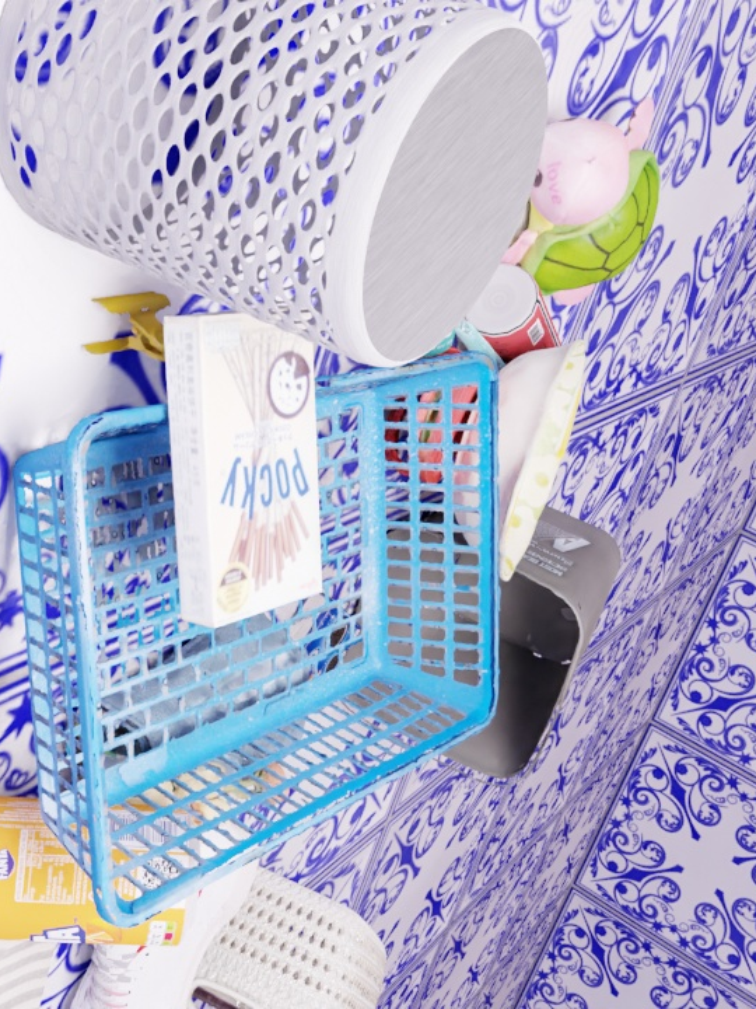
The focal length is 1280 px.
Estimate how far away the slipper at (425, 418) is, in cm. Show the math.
Edge pixels: (444, 344), (442, 481)
Actual size across the view ≈ 10.5 cm
Size in the image = √((444 − 442)² + (481 − 344)²) = 137 px
Distance from the camera = focal length × actual size ÷ size in the image = 1280 × 10.5 ÷ 137 = 98.1 cm
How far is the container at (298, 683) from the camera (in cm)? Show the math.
Edge pixels: (132, 407), (132, 927)
Actual size across the view ≈ 30.4 cm
Size in the image = 927 − 407 = 520 px
Distance from the camera = focal length × actual size ÷ size in the image = 1280 × 30.4 ÷ 520 = 74.8 cm
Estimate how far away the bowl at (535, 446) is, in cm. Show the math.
Edge pixels: (514, 358), (509, 578)
Actual size across the view ≈ 16.7 cm
Size in the image = √((514 − 509)² + (578 − 358)²) = 220 px
Distance from the camera = focal length × actual size ÷ size in the image = 1280 × 16.7 ÷ 220 = 97.2 cm
